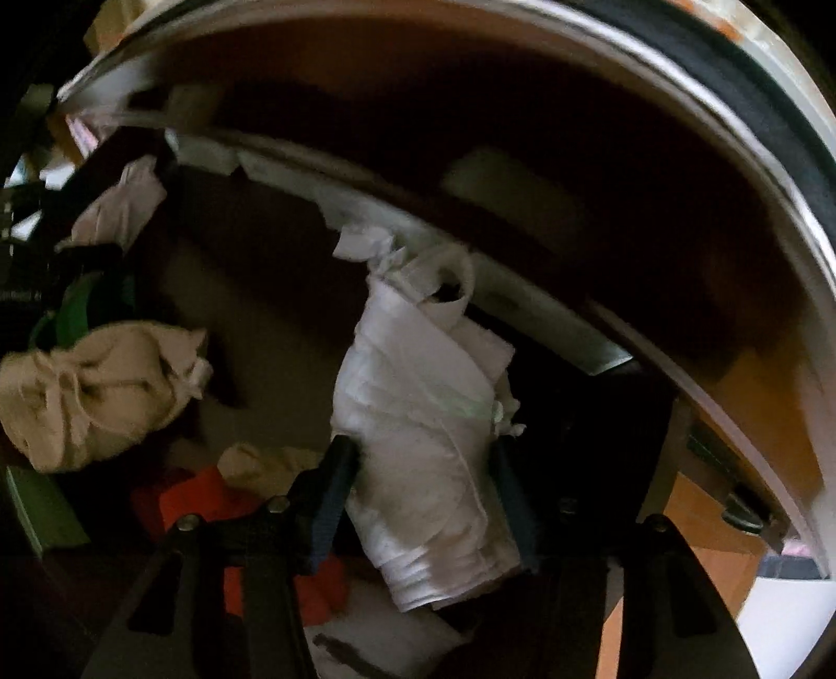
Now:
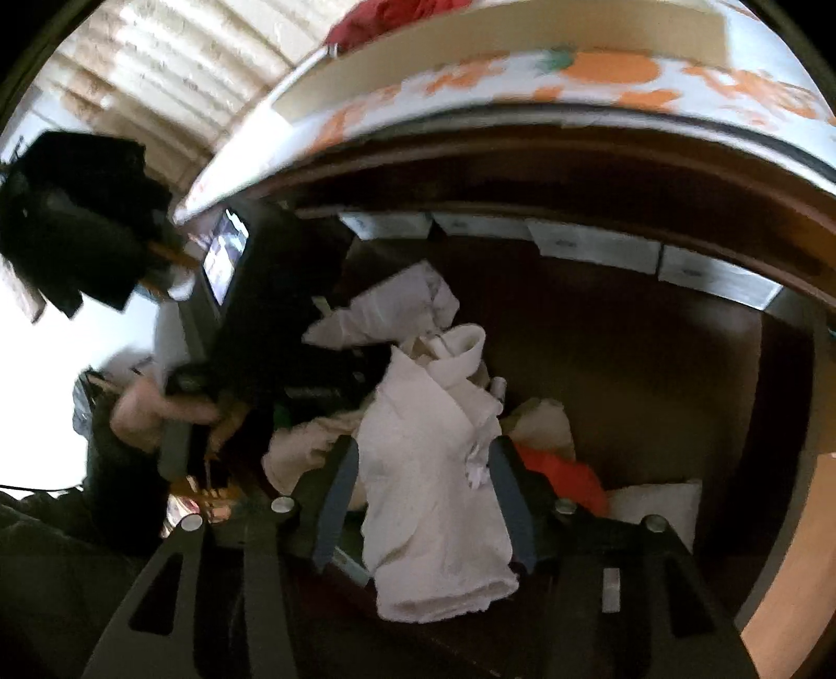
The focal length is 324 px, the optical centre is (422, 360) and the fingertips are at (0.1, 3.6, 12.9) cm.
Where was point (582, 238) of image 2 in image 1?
[370, 215]
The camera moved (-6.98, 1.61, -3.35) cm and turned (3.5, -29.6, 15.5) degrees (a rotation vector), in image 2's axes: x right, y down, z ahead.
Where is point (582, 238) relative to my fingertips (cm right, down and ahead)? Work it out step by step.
In image 1: (370, 215)
Lens distortion: too large to triangulate
Depth by eye: about 18.3 cm
Right of the camera: about 10.5 cm
Down from the camera: about -8.0 cm
Offset = (right, down, depth) - fingertips = (10.5, -8.0, 18.3) - (0.1, 3.6, 12.9) = (10.4, -11.6, 5.4) cm
Between the fingers? no
